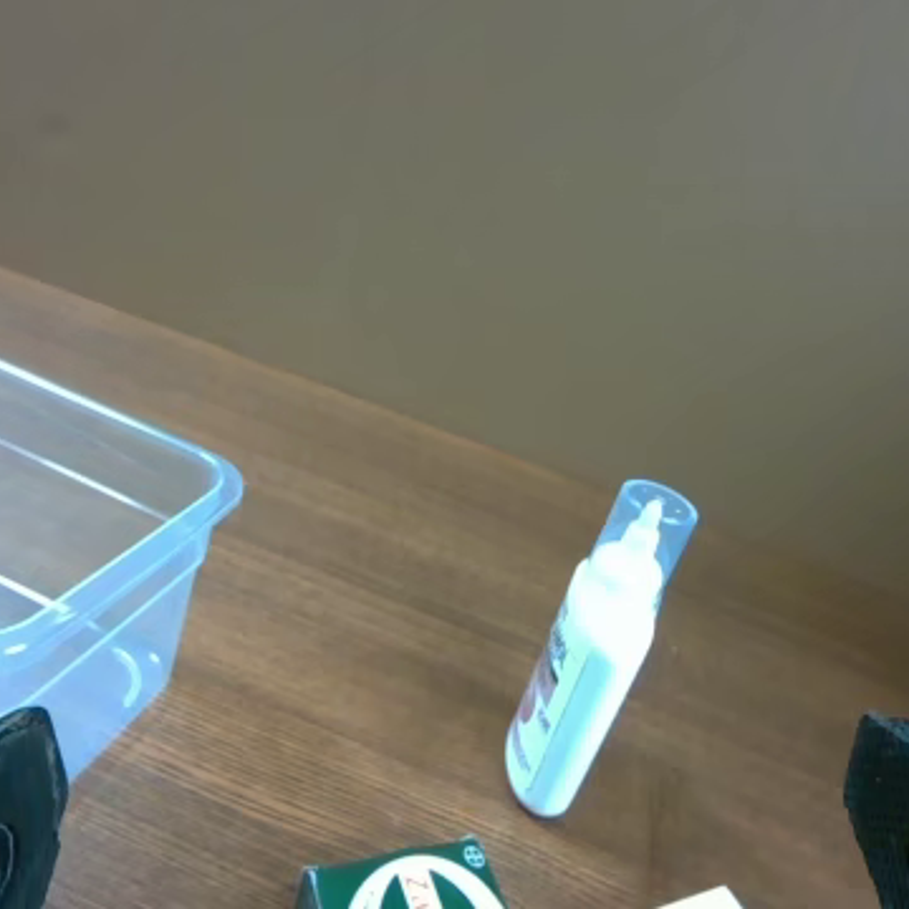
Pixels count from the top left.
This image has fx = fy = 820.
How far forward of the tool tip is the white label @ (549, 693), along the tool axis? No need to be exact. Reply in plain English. 180 mm more.
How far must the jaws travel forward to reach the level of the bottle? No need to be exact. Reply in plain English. It's 169 mm.
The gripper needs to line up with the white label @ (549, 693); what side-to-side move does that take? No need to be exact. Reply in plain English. Roughly 27 mm to the right.
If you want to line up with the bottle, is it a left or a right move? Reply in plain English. Confirmed: right.
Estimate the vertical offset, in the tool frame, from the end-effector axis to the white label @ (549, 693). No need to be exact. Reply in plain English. Move 147 mm down.
